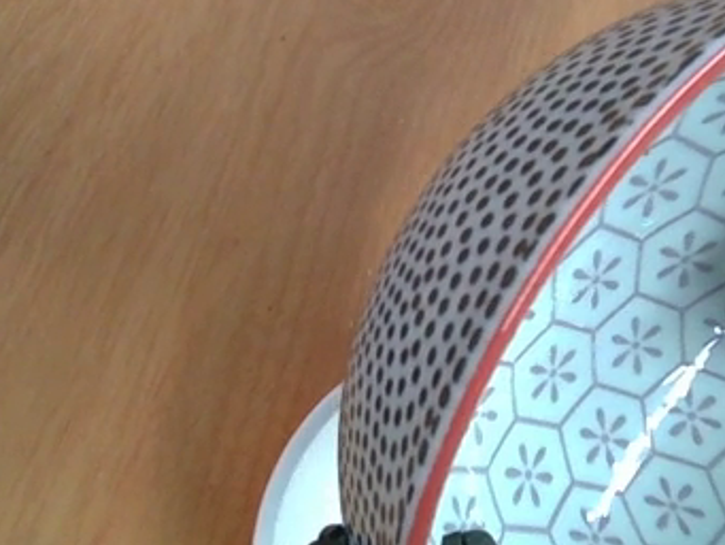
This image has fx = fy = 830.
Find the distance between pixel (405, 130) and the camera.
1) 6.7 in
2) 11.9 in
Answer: 2
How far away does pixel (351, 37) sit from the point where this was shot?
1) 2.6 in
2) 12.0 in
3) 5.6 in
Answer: 2
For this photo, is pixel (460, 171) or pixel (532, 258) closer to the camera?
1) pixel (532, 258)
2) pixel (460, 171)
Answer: 1
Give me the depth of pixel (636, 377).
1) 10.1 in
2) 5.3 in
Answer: 2
